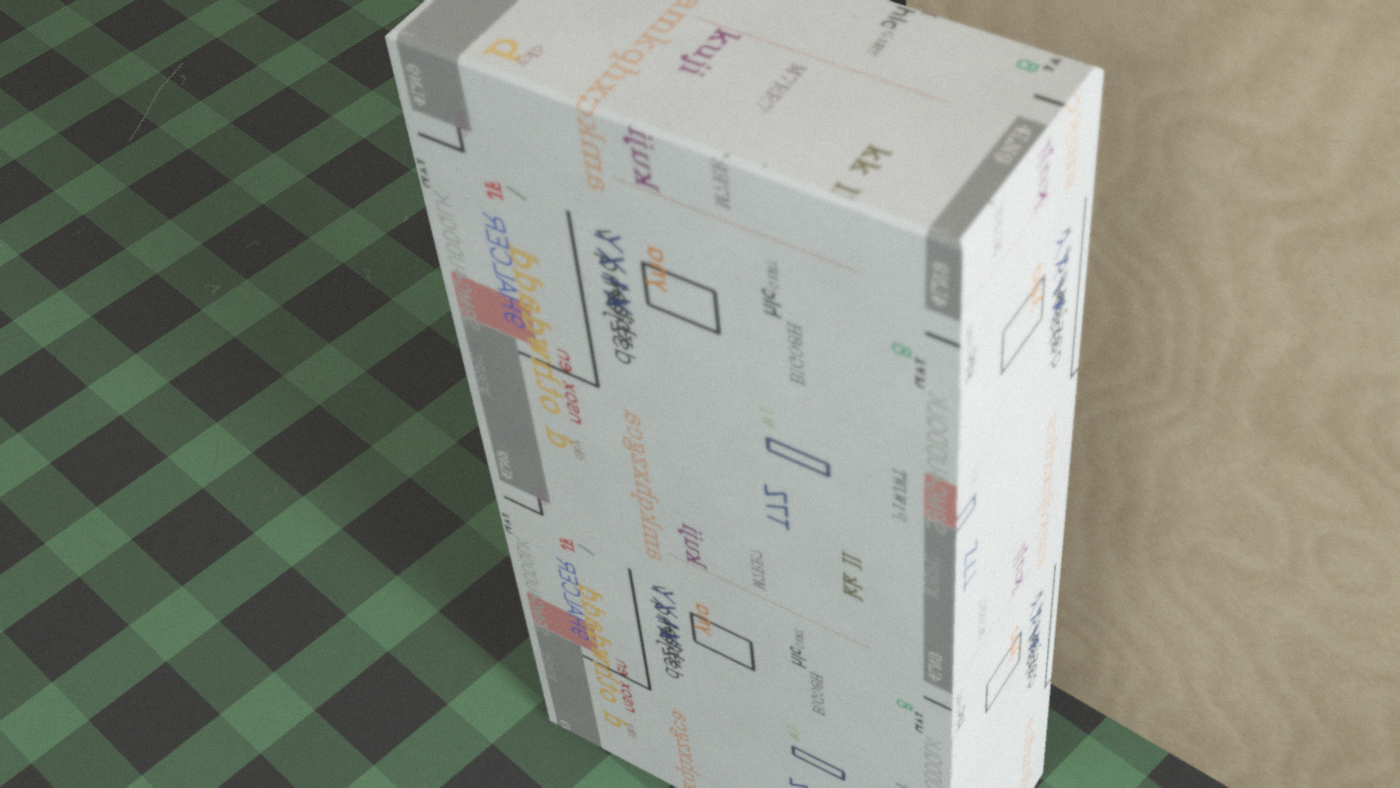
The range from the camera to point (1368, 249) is 10.5 in.
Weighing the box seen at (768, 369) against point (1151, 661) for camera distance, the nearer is the box seen at (768, 369).
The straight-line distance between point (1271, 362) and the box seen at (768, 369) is 3.0 in.
